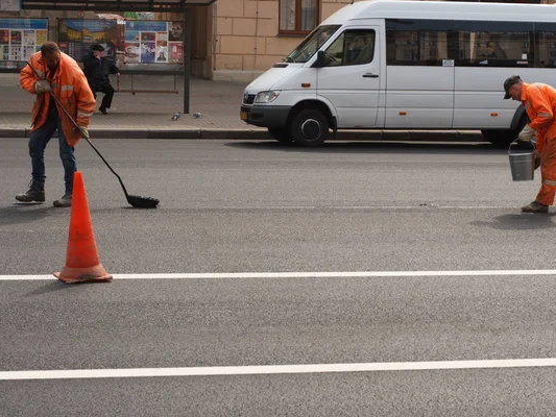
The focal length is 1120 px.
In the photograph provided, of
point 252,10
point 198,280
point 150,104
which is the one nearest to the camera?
point 198,280

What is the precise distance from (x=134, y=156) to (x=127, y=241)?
21.9 feet

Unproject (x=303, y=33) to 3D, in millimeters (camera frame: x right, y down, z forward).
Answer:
(720, -5023, 32283)

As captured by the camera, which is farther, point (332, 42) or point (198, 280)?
point (332, 42)

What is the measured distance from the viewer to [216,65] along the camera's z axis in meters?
32.0

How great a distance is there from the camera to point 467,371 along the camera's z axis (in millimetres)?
5596

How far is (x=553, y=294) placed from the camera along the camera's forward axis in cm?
736

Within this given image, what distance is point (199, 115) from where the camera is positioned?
22.0m

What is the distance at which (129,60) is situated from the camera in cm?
2240

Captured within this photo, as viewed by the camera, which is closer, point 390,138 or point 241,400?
point 241,400

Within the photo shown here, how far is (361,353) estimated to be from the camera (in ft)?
19.3

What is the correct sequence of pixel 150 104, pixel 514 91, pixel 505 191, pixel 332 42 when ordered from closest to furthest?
pixel 514 91 → pixel 505 191 → pixel 332 42 → pixel 150 104

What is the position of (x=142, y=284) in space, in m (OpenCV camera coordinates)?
(-0.90, 0.50, 7.47)

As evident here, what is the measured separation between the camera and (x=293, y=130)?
59.1ft

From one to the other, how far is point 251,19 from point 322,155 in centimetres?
1591

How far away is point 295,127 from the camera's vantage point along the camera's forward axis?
59.1ft

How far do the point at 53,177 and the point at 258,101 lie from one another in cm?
576

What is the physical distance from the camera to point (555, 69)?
19.0 m

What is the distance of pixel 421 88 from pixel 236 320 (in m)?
12.5

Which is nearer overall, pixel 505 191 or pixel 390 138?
pixel 505 191

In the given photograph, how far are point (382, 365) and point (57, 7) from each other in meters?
17.0

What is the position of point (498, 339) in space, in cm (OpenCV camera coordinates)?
(122, 72, 621)

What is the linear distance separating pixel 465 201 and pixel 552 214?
1.05m
